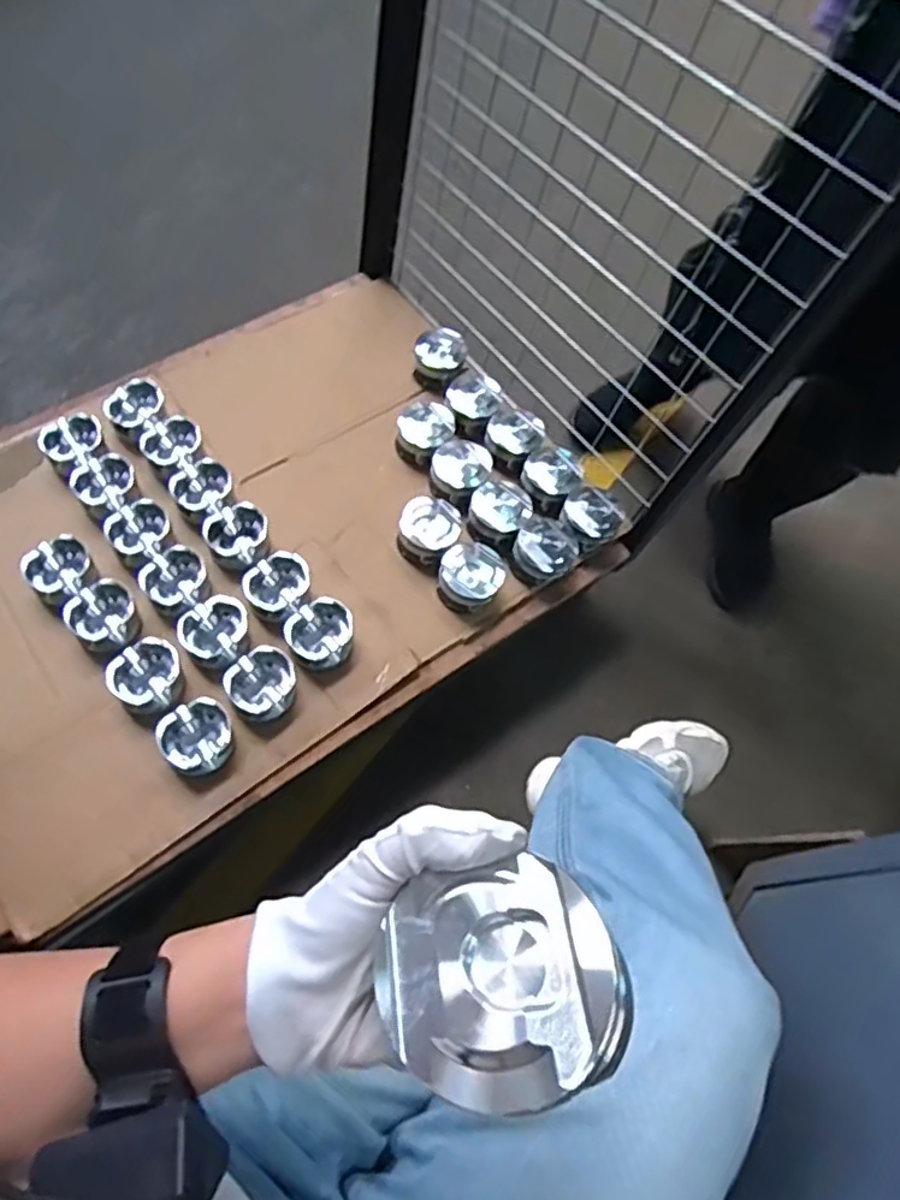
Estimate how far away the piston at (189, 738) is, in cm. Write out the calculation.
Edges: (196, 697), (196, 780)
Actual size ~ 10.2 cm
Size in pixels = 780 - 697 = 83 px
Focal length ~ 720 px
Distance from the camera = focal length * actual size / size in pixels = 720 * 10.2 / 83 = 88.5 cm
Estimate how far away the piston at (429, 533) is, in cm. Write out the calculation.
Edges: (447, 502), (404, 557)
Actual size ~ 10.1 cm
Size in pixels = sqrt((447 - 404)**2 + (557 - 502)**2) = 70 px
Distance from the camera = focal length * actual size / size in pixels = 720 * 10.1 / 70 = 103.9 cm
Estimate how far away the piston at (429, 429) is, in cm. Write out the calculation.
Edges: (447, 406), (400, 456)
Actual size ~ 10.7 cm
Size in pixels = sqrt((447 - 400)**2 + (456 - 406)**2) = 69 px
Distance from the camera = focal length * actual size / size in pixels = 720 * 10.7 / 69 = 111.7 cm
